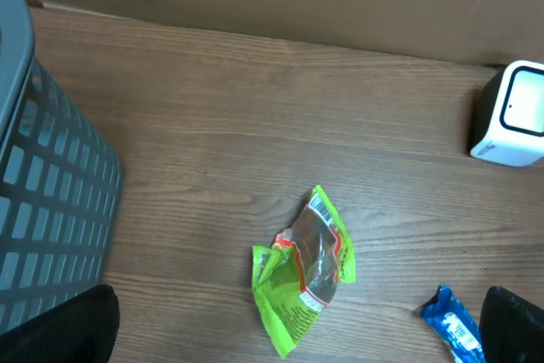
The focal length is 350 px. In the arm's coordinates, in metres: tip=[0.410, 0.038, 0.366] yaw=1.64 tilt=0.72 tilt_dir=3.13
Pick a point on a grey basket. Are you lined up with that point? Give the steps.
Grey basket: pixel (36, 169)
Spot straight below the gripper: (273, 283)
Offset right in the picture: about -0.194 m
Offset up in the picture: about 0.088 m
Picture right, in the arm's axes = (cos(yaw), sin(yaw)) = (cos(1.64), sin(1.64)) = (-0.069, 0.998)
Picture up, in the arm's axes = (-sin(yaw), cos(yaw)) = (-0.998, -0.069)
Move = offset right * picture right + offset up * picture up = -0.194 * (-0.069, 0.998) + 0.088 * (-0.998, -0.069) = (-0.074, -0.200) m
Goal = tip + move = (0.410, 0.038) + (-0.074, -0.200) = (0.336, -0.162) m
Length of the move = sqrt((-0.074)^2 + (-0.200)^2) = 0.213 m
Lined up (within 0.02 m)? 0.213 >= 0.02, so no
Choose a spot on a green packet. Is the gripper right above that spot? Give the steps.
Green packet: pixel (301, 266)
Spot straight below the gripper: (273, 283)
Offset right in the picture: about 0.032 m
Offset up in the picture: about 0.019 m
Picture right, in the arm's axes = (cos(yaw), sin(yaw)) = (cos(1.64), sin(1.64)) = (-0.069, 0.998)
Picture up, in the arm's axes = (-sin(yaw), cos(yaw)) = (-0.998, -0.069)
Move = offset right * picture right + offset up * picture up = 0.032 * (-0.069, 0.998) + 0.019 * (-0.998, -0.069) = (-0.021, 0.031) m
Goal = tip + move = (0.410, 0.038) + (-0.021, 0.031) = (0.389, 0.069) m
Length of the move = sqrt((-0.021)^2 + 0.031^2) = 0.037 m
Lined up (within 0.02 m)? 0.037 >= 0.02, so no
